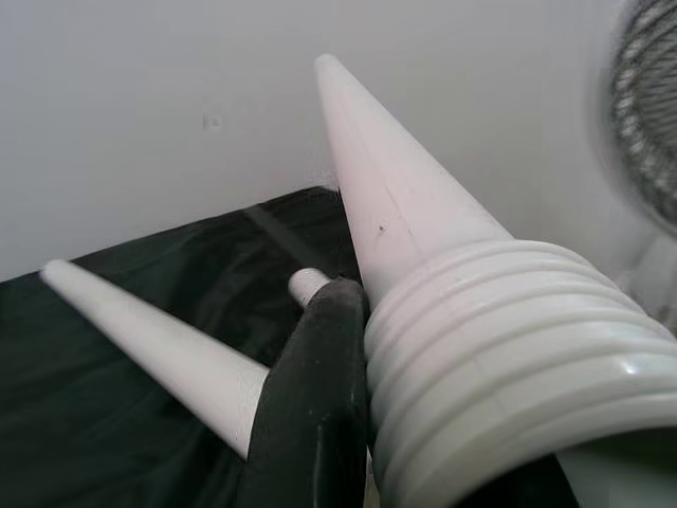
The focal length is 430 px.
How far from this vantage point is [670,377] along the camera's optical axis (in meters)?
0.062

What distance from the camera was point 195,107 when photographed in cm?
46.0

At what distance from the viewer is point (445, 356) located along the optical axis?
6.4 cm

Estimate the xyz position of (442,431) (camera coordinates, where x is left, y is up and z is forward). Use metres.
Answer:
(-0.016, -0.027, 0.064)

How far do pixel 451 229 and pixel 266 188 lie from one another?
0.448 meters

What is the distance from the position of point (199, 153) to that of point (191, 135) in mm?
20

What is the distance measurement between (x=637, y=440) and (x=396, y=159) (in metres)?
0.075

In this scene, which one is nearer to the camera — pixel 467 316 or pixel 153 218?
pixel 467 316

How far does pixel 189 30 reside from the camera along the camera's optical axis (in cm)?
43.3

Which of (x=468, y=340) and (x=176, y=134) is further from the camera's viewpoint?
(x=176, y=134)

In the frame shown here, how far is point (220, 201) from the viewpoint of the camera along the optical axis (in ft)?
1.611

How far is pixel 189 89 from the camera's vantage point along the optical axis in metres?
0.453

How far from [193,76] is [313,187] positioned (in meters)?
0.186

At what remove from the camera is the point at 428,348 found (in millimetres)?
64

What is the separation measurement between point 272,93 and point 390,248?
448 mm

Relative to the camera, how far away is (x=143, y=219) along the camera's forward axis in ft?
1.498

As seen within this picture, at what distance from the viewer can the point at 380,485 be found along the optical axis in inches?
2.57

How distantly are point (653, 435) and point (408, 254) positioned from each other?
4.7 centimetres

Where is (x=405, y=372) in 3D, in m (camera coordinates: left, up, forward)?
(-0.010, -0.019, 0.065)

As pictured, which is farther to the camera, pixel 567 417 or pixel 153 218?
pixel 153 218

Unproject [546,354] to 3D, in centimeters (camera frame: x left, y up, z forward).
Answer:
(-3.2, -1.6, 6.5)
